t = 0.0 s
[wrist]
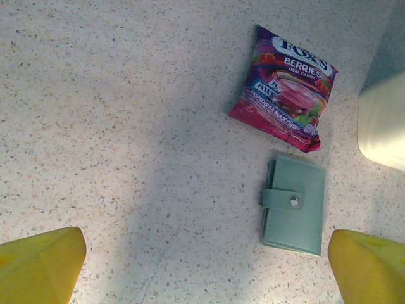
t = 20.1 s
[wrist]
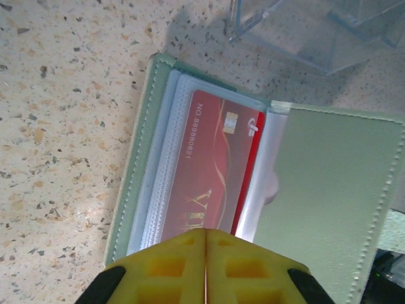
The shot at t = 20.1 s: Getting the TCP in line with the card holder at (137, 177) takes 3.2 cm to the left and 1.0 cm up.
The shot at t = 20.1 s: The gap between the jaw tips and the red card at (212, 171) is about 4.6 cm.
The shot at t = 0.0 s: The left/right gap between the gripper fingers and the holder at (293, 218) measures 10.0 cm to the right.
